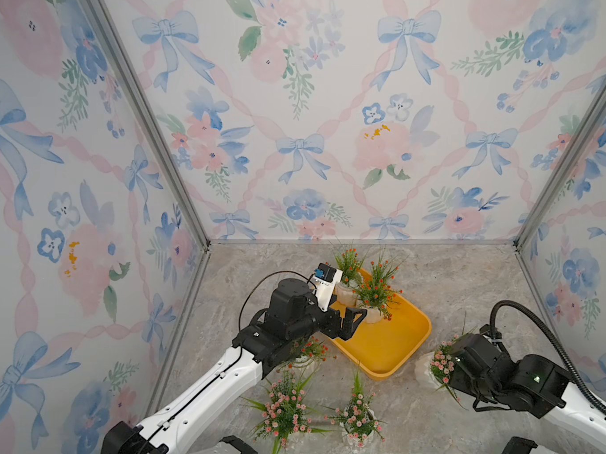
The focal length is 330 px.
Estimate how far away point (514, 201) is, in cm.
113.0
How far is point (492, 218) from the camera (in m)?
1.18
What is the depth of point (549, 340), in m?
0.49
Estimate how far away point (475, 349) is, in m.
0.55
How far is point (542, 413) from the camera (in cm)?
49.7
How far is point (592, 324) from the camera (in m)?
0.92
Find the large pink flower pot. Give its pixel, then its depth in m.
(286, 413), 0.693 m
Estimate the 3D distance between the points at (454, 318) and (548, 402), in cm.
56.8
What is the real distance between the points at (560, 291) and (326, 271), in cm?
82.2
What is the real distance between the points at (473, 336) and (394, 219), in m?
0.69
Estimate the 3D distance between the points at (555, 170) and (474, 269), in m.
0.39
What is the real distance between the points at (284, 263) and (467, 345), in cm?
75.9
